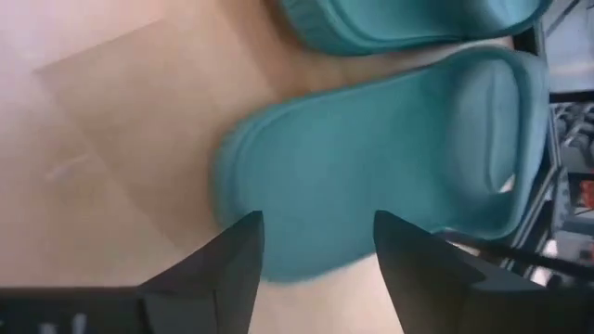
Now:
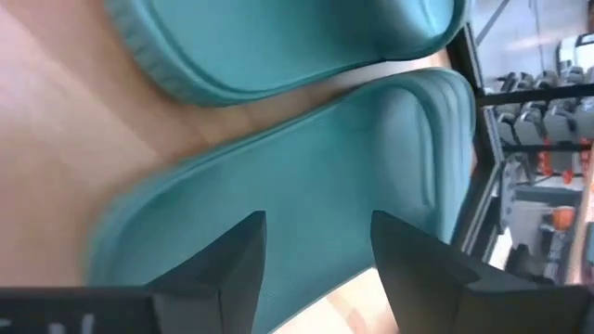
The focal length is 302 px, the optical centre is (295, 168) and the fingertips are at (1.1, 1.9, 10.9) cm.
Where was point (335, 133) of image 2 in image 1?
[417, 96]
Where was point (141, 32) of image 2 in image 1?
out of view
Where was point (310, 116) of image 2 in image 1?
[402, 76]
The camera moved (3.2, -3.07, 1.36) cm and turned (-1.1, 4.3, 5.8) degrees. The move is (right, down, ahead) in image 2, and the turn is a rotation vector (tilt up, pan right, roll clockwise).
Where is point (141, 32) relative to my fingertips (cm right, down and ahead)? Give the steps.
In image 1: out of view, so can't triangulate
Estimated depth: about 9.5 cm
Right of the camera = (x - centre x) * depth / focal length = (141 - 295) * 9.5 / 302 = -4.8 cm
Down from the camera = (y - centre y) * depth / focal length = (32 - 168) * 9.5 / 302 = -4.3 cm
From the fingertips = (right, down, depth) - fingertips = (-4.8, -4.3, 9.5) - (1.1, 1.9, 10.9) = (-5.9, -6.2, -1.4) cm
Between the fingers? no
